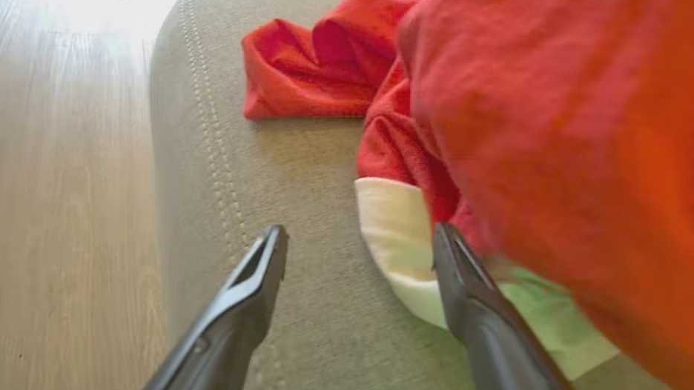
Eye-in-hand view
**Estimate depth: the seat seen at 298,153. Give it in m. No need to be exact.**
It's 0.19 m away.

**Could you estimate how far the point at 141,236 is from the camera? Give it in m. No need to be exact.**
It's roughly 0.52 m from the lens.

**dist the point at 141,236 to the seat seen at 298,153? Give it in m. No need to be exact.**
Around 0.43 m, point to point.

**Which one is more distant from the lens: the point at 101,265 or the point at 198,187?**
The point at 101,265 is the more distant one.

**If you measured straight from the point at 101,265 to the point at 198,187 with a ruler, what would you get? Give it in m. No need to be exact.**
Looks like 0.38 m.

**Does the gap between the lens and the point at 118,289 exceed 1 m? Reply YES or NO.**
NO

